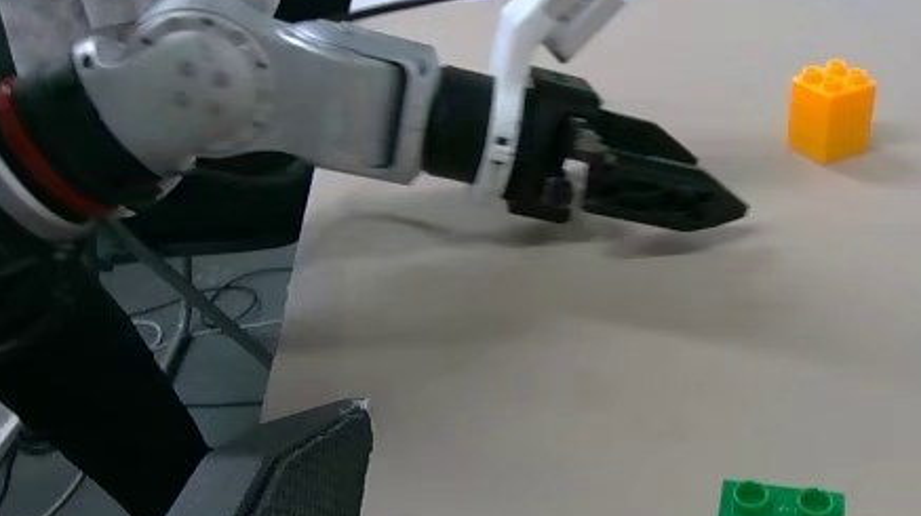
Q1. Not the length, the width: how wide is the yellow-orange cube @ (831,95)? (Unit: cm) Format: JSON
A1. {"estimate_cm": 4.0}

